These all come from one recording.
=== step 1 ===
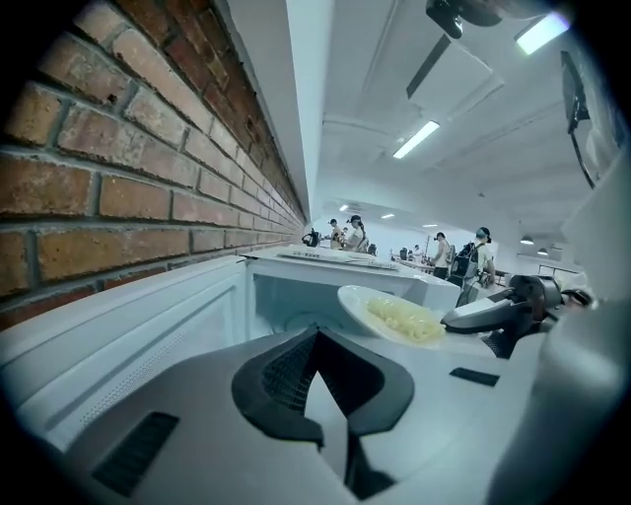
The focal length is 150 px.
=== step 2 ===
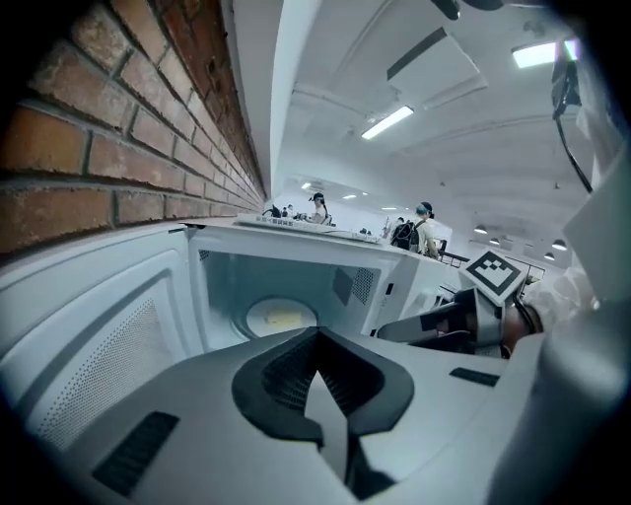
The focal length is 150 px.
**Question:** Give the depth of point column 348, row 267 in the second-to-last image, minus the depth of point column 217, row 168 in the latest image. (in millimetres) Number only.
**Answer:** -149

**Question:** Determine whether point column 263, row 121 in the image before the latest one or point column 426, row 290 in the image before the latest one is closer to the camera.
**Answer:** point column 426, row 290 in the image before the latest one

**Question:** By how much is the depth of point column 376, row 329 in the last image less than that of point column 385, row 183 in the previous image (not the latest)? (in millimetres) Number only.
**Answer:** 2908

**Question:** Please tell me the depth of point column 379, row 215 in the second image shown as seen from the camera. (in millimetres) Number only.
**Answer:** 4281

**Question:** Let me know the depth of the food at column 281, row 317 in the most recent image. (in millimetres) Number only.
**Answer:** 317

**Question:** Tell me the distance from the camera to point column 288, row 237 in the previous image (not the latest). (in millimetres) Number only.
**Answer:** 1382

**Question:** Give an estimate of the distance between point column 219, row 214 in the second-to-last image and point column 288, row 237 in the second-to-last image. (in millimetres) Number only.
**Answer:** 1065

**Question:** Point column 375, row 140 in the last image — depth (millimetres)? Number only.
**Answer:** 2755

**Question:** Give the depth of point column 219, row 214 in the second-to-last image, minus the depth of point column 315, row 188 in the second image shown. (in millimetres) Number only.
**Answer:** -3320

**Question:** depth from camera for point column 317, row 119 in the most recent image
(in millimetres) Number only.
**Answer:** 2330

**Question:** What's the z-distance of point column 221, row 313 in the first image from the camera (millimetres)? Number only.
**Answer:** 195

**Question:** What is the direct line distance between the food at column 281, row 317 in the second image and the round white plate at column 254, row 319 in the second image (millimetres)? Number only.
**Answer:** 59

